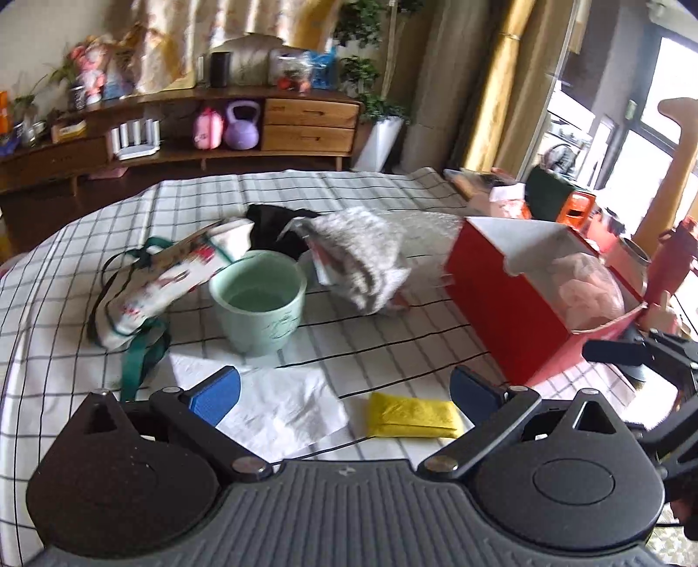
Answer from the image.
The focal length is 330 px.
- please estimate depth for the printed fabric bag located at (x=162, y=279)
Answer in meters.
- roughly 0.25 m
- Which one is more in the foreground, the spot at (x=117, y=420) or the spot at (x=224, y=22)?
- the spot at (x=117, y=420)
- I'm trying to figure out how much farther back the spot at (x=128, y=108) is than the spot at (x=568, y=207). Any idea? Answer in meters.
- roughly 0.61 m
- How far is the spot at (x=494, y=121) from where the picture was taken? Answer in meters.
- roughly 1.56 m
- Depth difference? the spot at (x=569, y=167) vs. the spot at (x=527, y=90). Answer in meters.
- roughly 0.55 m
